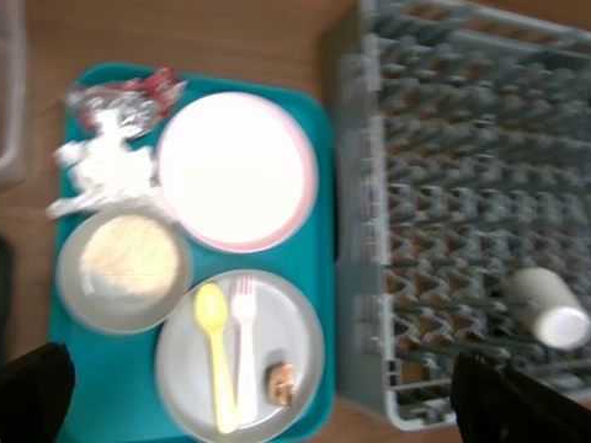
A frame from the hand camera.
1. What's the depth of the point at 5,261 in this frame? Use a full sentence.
Looking through the camera, the point at 5,261 is about 14 inches away.
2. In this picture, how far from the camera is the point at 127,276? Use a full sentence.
From the look of it, the point at 127,276 is 16 inches from the camera.
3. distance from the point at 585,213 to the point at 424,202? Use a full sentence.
A straight line from the point at 585,213 to the point at 424,202 would be 12 inches long.
